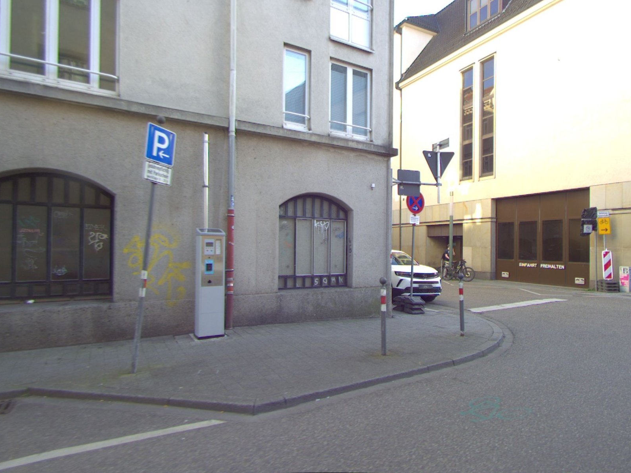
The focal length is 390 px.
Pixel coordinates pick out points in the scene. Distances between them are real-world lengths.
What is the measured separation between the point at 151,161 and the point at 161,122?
476 mm

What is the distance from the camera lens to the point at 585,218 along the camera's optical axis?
1491 cm

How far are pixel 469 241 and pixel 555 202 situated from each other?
481 cm

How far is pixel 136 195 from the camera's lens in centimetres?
628

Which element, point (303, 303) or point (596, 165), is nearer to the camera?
point (303, 303)

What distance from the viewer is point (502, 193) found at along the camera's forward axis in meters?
19.2

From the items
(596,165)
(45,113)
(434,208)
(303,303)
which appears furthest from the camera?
(434,208)

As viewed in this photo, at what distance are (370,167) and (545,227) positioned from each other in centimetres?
1332

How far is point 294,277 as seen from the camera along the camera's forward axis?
7.89m

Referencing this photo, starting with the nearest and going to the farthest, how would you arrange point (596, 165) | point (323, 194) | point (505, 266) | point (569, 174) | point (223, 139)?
point (223, 139)
point (323, 194)
point (596, 165)
point (569, 174)
point (505, 266)

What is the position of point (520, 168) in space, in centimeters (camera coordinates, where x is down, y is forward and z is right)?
(-313, 1821, 984)

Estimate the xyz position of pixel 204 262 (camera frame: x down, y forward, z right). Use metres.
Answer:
(0.40, 6.20, -1.75)

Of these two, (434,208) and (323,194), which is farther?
(434,208)

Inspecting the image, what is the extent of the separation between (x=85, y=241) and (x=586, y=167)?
1763 cm

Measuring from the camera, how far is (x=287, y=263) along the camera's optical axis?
7.85 metres

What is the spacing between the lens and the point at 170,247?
651 cm

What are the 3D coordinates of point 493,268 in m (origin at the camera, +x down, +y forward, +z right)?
(1.60, 19.95, 9.36)

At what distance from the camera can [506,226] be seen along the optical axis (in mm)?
21121

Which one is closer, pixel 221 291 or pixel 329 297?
pixel 221 291

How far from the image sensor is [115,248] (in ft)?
20.1

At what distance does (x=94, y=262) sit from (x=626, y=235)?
17.1 meters

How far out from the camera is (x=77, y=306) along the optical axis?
19.2 ft

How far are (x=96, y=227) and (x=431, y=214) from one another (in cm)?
2037
